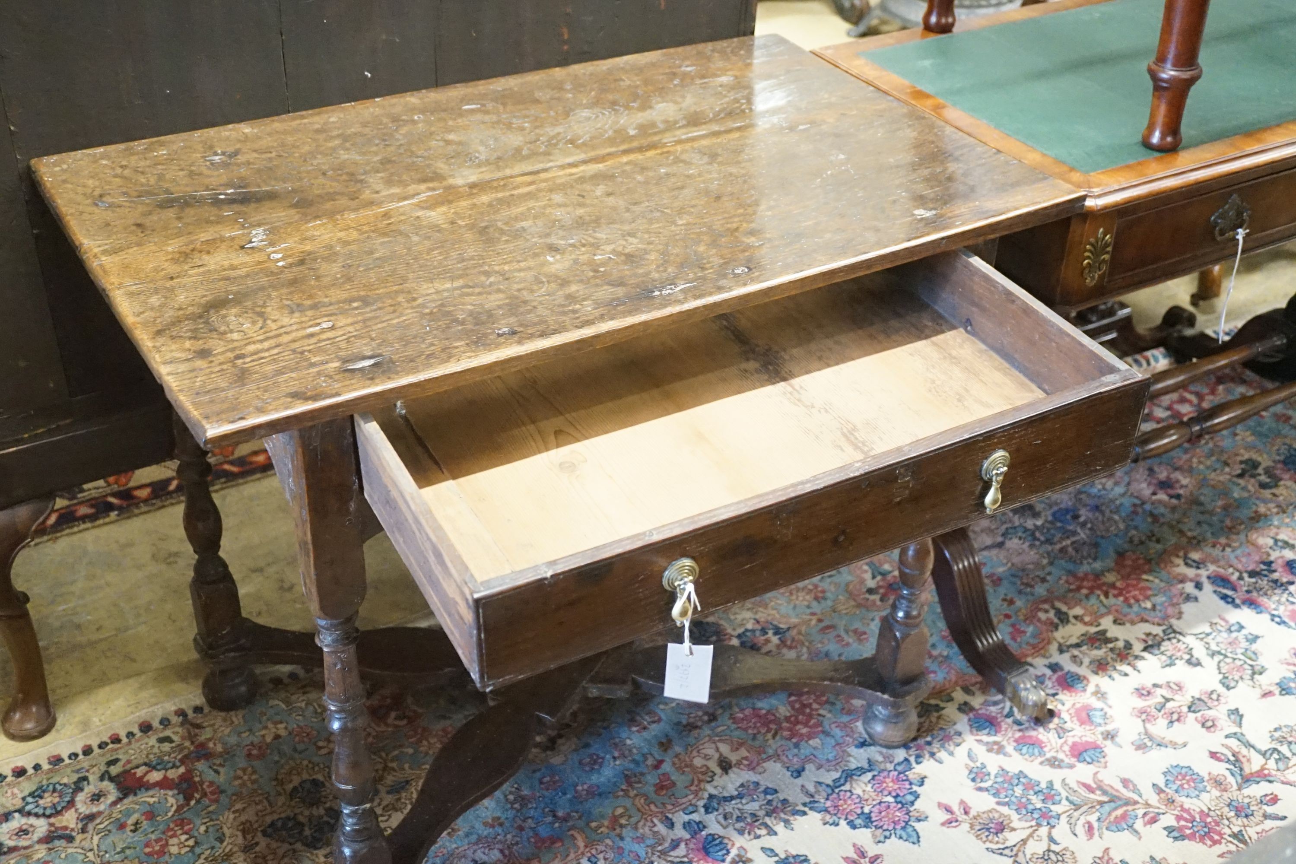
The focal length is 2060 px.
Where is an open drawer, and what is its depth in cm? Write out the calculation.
Position in the image: (732, 453)
Endpoints: (395, 544), (1128, 370)
Span in pixels = √((1128 − 395)² + (544 − 370)²) = 753 px
Actual span ≈ 67.5 cm
Distance from the camera = focal length × actual span / span in pixels = 2060 × 67.5 / 753 = 184.7 cm
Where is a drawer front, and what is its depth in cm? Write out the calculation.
Position in the image: (802, 531)
Endpoints: (486, 645), (1139, 417)
Span in pixels = √((1139 − 486)² + (645 − 417)²) = 692 px
Actual span ≈ 59.4 cm
Distance from the camera = focal length × actual span / span in pixels = 2060 × 59.4 / 692 = 176.8 cm
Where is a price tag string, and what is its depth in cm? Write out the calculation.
Position in the image: (1230, 284)
Endpoints: (1217, 342), (1243, 228)
Span in pixels = √((1243 − 1217)² + (342 − 228)²) = 117 px
Actual span ≈ 12.5 cm
Distance from the camera = focal length × actual span / span in pixels = 2060 × 12.5 / 117 = 220.1 cm
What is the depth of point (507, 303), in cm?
181.5
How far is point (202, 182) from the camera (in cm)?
197.4
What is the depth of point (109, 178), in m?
1.97
